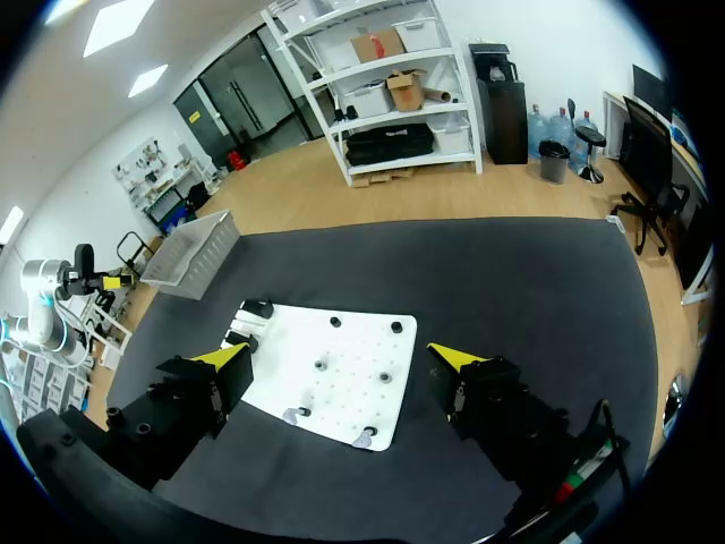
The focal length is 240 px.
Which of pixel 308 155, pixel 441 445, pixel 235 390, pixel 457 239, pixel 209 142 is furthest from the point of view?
pixel 209 142

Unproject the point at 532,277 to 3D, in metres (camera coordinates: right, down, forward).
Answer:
(0.238, 0.016, 0.241)

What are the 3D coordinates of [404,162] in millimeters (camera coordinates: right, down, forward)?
(464, -830, 1789)

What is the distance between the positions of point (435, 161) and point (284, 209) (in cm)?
143.9

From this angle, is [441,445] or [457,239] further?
[457,239]

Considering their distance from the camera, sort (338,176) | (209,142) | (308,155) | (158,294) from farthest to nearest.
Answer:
1. (209,142)
2. (308,155)
3. (338,176)
4. (158,294)

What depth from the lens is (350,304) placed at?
326 mm

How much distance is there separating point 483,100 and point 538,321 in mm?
1966

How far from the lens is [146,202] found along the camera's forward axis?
302.9 centimetres

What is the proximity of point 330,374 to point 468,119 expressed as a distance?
6.377 ft

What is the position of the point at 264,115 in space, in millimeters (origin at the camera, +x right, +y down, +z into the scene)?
(-1399, -2522, 3294)

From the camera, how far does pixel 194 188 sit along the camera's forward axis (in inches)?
136.09

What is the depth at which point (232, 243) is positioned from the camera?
0.574 m

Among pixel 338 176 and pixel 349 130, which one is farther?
pixel 338 176

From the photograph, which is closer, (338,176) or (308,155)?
(338,176)

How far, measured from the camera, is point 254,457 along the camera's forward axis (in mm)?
214

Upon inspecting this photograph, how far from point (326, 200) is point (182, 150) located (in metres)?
3.773

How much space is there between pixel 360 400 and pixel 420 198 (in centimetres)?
161.5

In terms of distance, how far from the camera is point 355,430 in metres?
0.208

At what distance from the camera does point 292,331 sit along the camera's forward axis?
0.322 m

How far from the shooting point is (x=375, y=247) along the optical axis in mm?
378

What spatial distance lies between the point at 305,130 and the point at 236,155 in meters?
1.453

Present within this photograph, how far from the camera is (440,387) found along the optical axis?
0.087 meters
